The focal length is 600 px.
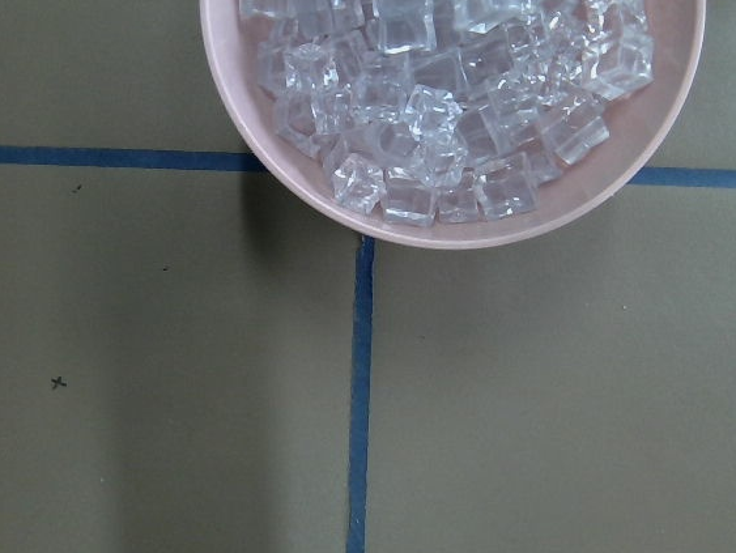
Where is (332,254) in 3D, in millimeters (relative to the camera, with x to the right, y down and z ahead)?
(-20, -12, 336)

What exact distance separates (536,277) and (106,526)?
27.7 cm

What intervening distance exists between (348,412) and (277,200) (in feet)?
0.409

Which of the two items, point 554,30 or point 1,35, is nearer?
point 554,30

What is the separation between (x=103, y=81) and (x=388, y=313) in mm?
204

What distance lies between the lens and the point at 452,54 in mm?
272

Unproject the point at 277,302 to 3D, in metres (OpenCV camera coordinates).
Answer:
(-0.050, 0.015, 0.336)

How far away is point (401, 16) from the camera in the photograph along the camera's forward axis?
0.268 meters

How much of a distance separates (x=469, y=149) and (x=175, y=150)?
0.163m

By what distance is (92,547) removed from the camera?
0.335 meters

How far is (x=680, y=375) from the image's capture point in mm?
344

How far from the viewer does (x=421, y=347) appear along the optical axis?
33.9cm

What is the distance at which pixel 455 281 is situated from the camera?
33.9cm

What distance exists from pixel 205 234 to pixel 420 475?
18.0cm

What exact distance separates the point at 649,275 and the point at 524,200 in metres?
0.111

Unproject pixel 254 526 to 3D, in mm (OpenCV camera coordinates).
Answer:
(-63, 139, 337)

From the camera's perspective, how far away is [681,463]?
345 millimetres

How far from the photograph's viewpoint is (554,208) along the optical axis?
0.851 ft

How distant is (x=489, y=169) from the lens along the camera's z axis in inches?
11.12

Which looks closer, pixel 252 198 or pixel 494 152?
pixel 494 152

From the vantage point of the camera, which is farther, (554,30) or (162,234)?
(162,234)
